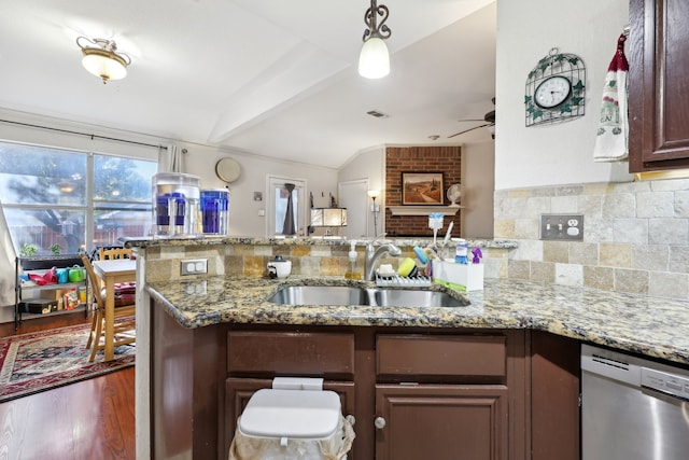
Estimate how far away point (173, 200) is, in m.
1.454
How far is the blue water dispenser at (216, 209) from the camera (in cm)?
154.8
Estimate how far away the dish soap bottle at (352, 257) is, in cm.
145.4
